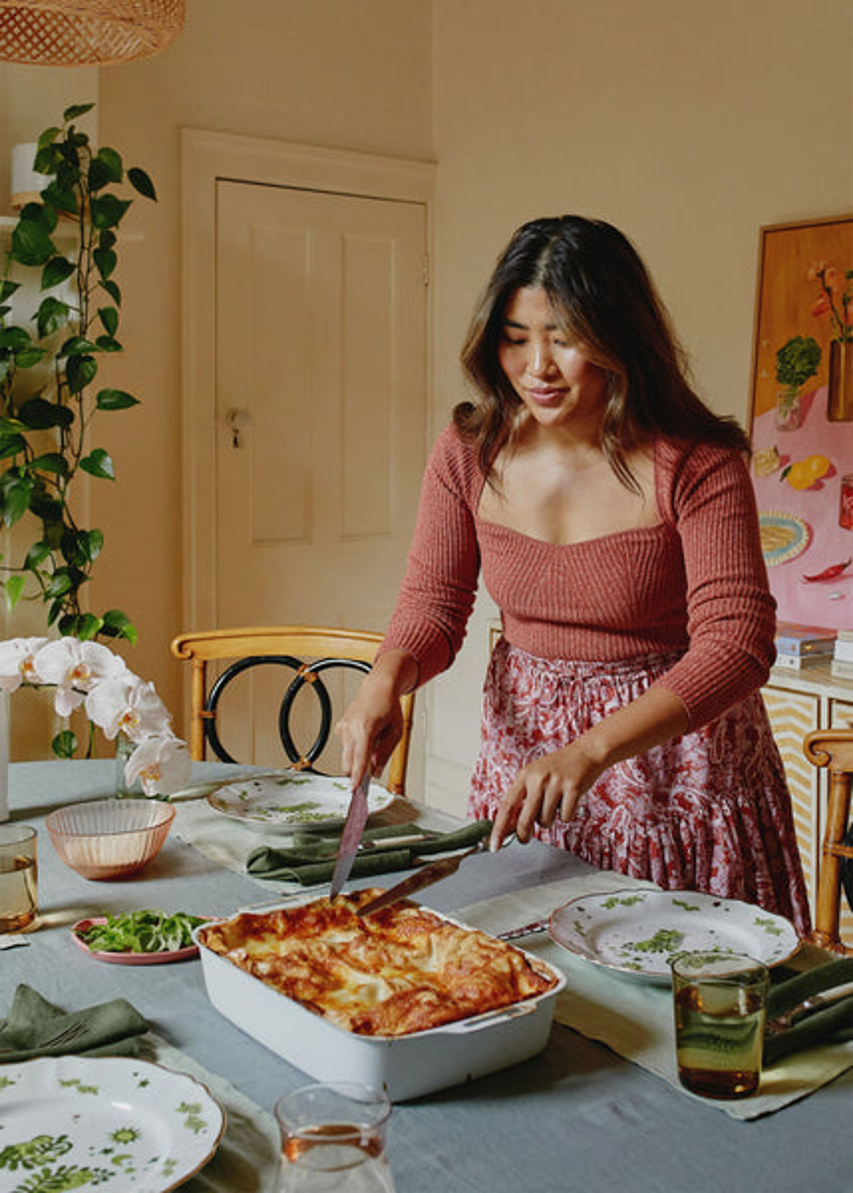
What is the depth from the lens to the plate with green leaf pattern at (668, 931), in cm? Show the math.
Edge pixels: (548, 930), (800, 944)
Physical span across the line of sight ≈ 26.0 cm
Apparent span = √((800 − 548)² + (944 − 930)²) = 252 px
Focal length ≈ 1350 px
Distance = focal length × physical span / apparent span = 1350 × 26.0 / 252 = 139.3 cm
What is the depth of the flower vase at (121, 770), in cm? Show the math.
Edge pixels: (121, 734), (131, 798)
Physical span across the line of sight ≈ 8.4 cm
Apparent span = √((131 − 121)² + (798 − 734)²) = 65 px
Distance = focal length × physical span / apparent span = 1350 × 8.4 / 65 = 174.5 cm
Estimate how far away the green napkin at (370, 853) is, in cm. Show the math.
Edge pixels: (247, 873), (489, 835)
Physical span across the line of sight ≈ 29.2 cm
Apparent span = √((489 − 247)² + (873 − 835)²) = 245 px
Distance = focal length × physical span / apparent span = 1350 × 29.2 / 245 = 160.9 cm
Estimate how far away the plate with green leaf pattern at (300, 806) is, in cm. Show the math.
Edge pixels: (207, 800), (394, 800)
Physical span across the line of sight ≈ 26.3 cm
Apparent span = 394 − 207 = 187 px
Distance = focal length × physical span / apparent span = 1350 × 26.3 / 187 = 189.9 cm
